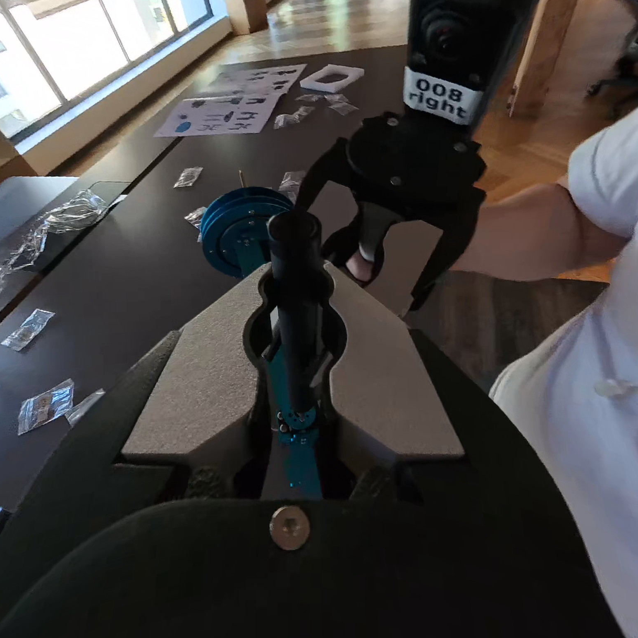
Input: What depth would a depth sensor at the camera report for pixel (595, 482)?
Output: ~11.1 inches
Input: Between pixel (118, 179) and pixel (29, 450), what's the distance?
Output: ~21.7 inches
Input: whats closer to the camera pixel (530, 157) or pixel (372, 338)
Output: pixel (372, 338)
